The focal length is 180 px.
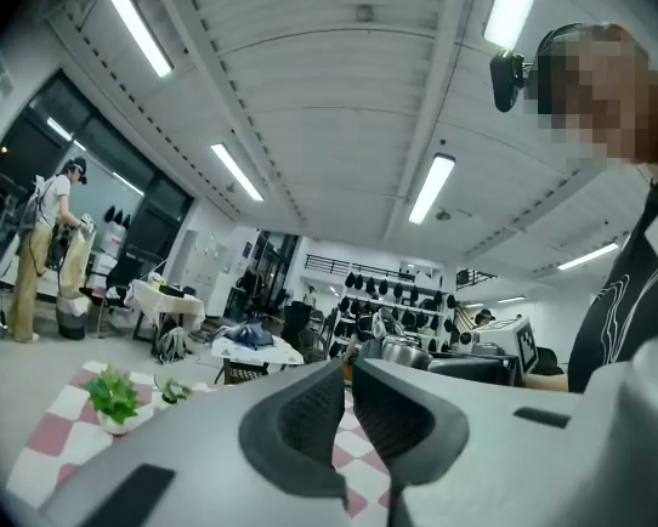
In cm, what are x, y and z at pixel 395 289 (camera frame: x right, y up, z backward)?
(112.9, -44.5, -298.9)

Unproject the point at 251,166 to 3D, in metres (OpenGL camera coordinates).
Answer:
(-1.207, 1.497, -2.596)

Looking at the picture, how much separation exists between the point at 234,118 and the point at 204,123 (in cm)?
75.2

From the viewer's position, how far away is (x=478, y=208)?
2070mm

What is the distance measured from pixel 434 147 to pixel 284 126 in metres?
1.639

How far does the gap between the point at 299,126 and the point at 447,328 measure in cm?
369.4

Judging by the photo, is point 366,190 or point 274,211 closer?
point 366,190

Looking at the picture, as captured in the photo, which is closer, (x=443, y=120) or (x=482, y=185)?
(x=443, y=120)

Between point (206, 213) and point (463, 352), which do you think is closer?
point (463, 352)

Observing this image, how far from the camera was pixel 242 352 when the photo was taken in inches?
45.61

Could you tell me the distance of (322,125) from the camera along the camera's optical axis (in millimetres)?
1707

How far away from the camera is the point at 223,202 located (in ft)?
12.607

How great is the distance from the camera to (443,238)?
3.148 meters

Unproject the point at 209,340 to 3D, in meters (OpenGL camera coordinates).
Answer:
(-2.004, -1.254, -2.644)

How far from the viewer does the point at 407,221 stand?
3.006m

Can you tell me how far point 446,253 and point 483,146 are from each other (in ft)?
8.809

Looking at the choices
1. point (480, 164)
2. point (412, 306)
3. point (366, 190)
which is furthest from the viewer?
point (412, 306)

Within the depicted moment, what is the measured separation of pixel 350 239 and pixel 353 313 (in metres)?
1.723

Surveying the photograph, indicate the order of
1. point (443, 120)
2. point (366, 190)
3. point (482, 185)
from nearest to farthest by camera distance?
1. point (443, 120)
2. point (482, 185)
3. point (366, 190)

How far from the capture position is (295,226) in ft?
13.446

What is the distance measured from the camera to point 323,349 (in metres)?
2.953

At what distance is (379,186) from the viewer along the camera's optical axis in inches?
94.46

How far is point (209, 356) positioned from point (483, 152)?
4117mm
